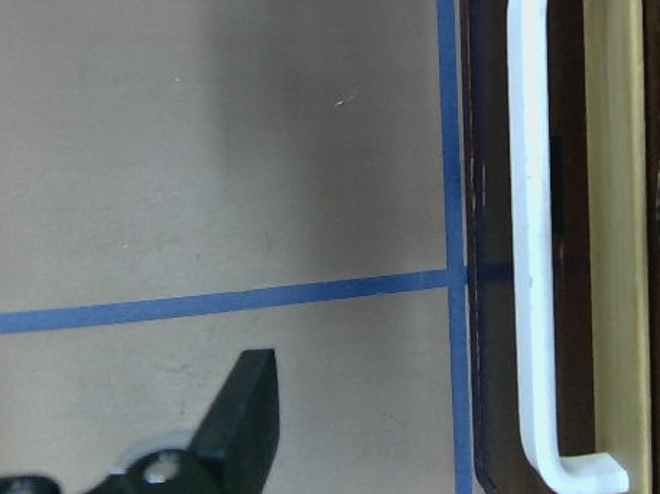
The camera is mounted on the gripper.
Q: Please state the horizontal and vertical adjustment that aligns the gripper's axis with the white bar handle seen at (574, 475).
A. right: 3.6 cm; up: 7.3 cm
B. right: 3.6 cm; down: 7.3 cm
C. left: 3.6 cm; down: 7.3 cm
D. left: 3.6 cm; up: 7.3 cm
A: B.
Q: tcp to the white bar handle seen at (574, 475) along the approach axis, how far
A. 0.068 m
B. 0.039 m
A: B.
